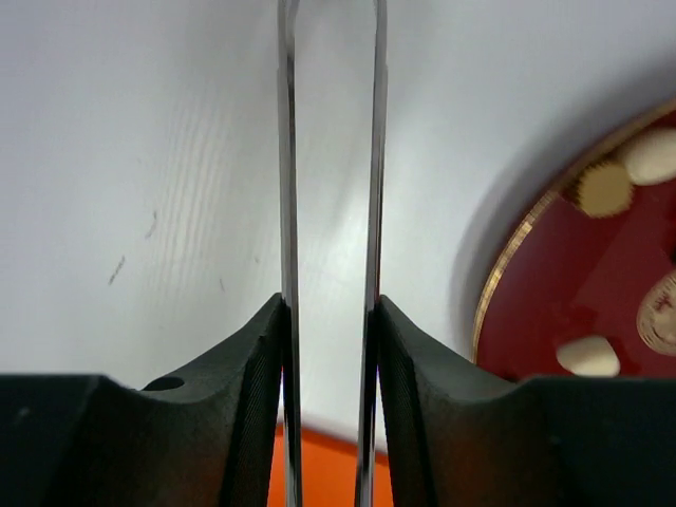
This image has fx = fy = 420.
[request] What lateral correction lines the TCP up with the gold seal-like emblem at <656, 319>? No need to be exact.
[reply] 8 inches to the right.
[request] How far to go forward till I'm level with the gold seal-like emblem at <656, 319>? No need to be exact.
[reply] 2 inches.
